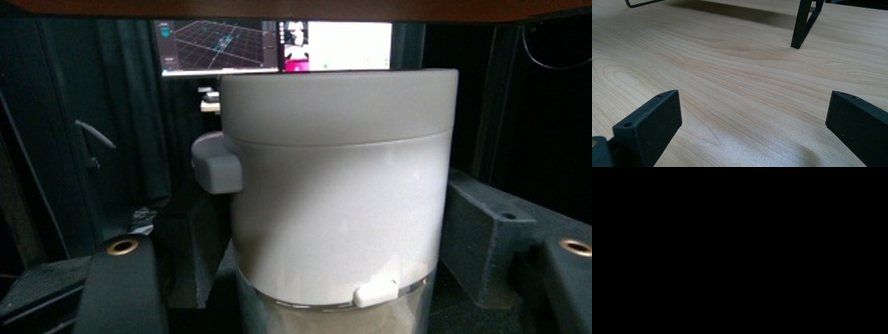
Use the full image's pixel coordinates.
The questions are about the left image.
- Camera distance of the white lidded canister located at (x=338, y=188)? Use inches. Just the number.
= 2.7
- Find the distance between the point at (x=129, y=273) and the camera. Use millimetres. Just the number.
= 60
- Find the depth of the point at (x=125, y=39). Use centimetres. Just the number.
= 163.7
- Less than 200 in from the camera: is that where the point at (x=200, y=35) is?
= yes
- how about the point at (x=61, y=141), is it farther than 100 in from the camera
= no
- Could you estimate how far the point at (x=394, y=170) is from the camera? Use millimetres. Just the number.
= 70
